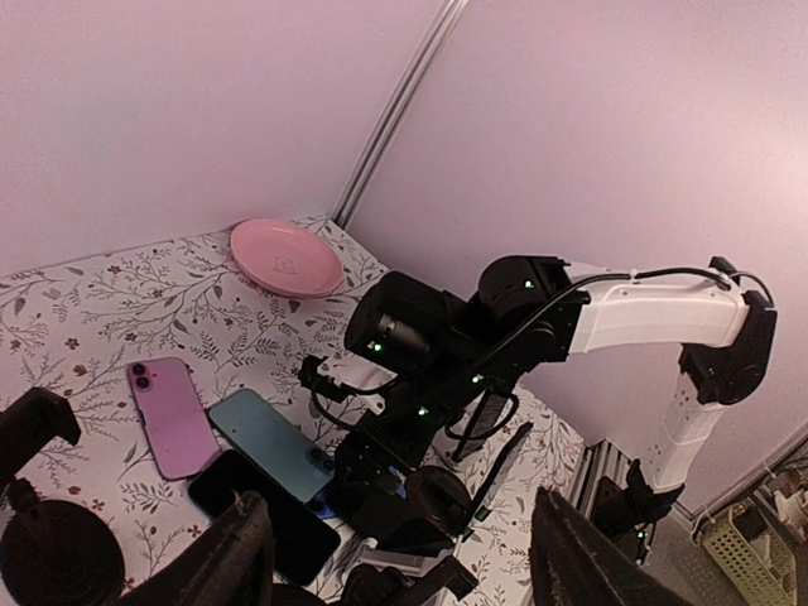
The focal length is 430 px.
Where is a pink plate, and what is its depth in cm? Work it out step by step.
Position in the image: (282, 258)
Opposite edges: (232, 232), (337, 285)
Apparent span = √((337 - 232)² + (285 - 232)²) = 118 px
Real span ≈ 19.5 cm
Distance from the camera = focal length × real span / apparent span = 430 × 19.5 / 118 = 71.1 cm
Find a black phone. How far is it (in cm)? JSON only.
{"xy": [307, 542], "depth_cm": 35.7}
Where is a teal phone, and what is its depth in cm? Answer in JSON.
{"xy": [250, 423], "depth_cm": 43.4}
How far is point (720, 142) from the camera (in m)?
0.530
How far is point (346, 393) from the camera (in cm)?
39.4
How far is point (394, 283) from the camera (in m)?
0.313
